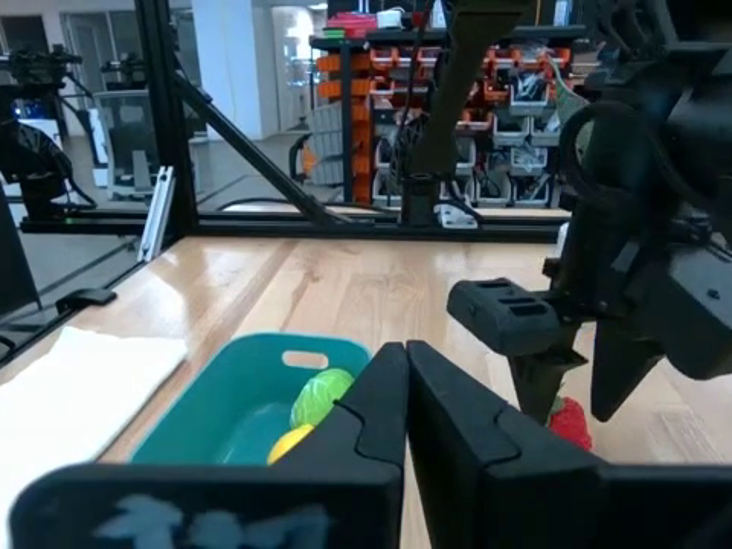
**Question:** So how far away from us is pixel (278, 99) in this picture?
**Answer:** About 5002 mm

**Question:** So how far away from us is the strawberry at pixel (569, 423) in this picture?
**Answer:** About 332 mm

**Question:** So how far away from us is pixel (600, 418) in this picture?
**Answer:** About 341 mm

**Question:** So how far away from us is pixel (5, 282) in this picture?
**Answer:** About 2346 mm

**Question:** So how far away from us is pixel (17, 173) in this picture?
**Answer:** About 765 mm

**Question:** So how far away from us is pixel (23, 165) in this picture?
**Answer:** About 755 mm

